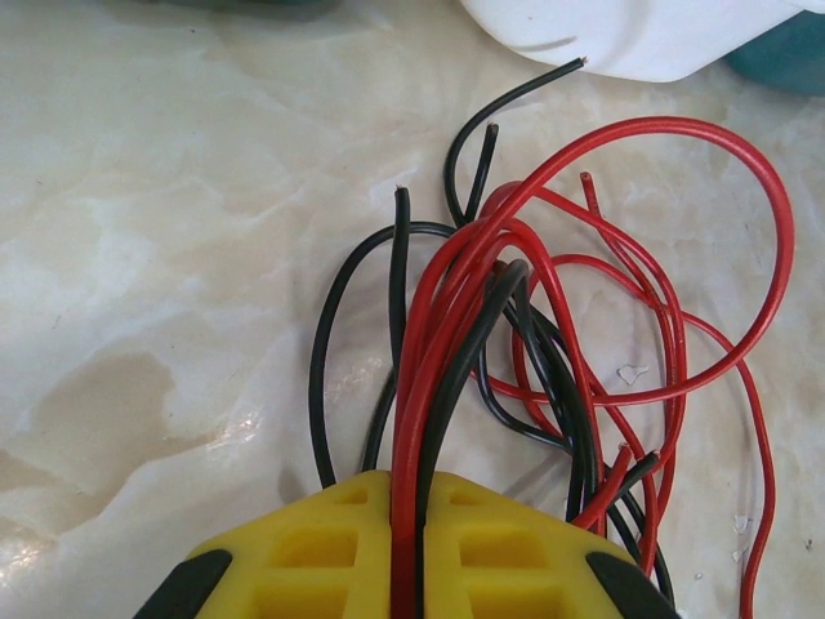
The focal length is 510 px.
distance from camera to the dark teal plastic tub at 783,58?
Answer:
24.5 centimetres
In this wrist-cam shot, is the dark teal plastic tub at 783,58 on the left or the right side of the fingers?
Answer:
Right
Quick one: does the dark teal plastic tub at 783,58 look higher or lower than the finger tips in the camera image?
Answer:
Higher
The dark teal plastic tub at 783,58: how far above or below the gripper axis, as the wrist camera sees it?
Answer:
7.6 centimetres up
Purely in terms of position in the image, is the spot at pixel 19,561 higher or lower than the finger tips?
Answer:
Lower
